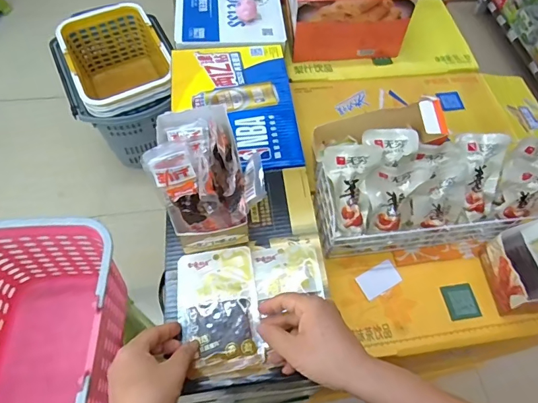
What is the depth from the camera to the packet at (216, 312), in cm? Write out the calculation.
Edge pixels: (207, 251), (228, 373)
Actual size across the view ≈ 14.7 cm
Size in the image = √((228 - 207)² + (373 - 251)²) = 124 px
Focal length ≈ 410 px
Distance from the camera = focal length × actual size / size in the image = 410 × 14.7 / 124 = 48.6 cm
